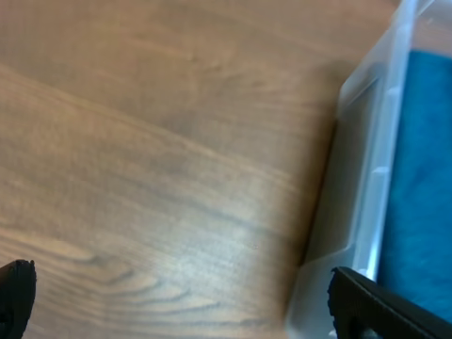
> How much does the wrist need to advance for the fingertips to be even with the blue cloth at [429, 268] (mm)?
About 95 millimeters
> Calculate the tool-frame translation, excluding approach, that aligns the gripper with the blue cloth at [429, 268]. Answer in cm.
18 centimeters to the right and 9 centimeters down
